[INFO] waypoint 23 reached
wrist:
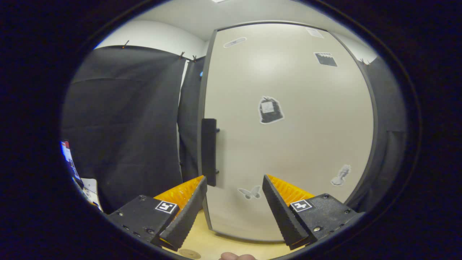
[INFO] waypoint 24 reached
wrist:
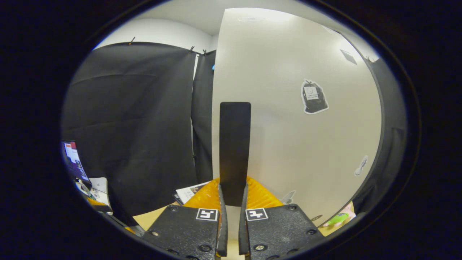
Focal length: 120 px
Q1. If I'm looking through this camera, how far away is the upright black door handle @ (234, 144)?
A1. The distance between the lens and the upright black door handle @ (234, 144) is 0.115m.

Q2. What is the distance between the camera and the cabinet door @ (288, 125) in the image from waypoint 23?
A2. The cabinet door @ (288, 125) in the image from waypoint 23 sits 0.178m from the camera.

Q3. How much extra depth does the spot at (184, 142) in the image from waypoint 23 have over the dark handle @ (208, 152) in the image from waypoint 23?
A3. Compared with the dark handle @ (208, 152) in the image from waypoint 23, the spot at (184, 142) in the image from waypoint 23 is farther from the lens by 0.666m.

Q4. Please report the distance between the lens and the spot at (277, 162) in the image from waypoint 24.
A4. From where the picture was taken, the spot at (277, 162) in the image from waypoint 24 is about 0.139m away.

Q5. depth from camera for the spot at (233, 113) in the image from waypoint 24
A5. Measured from the camera, the spot at (233, 113) in the image from waypoint 24 is 0.112m away.

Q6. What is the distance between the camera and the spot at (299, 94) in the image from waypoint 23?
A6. The range from the camera to the spot at (299, 94) in the image from waypoint 23 is 0.164m.

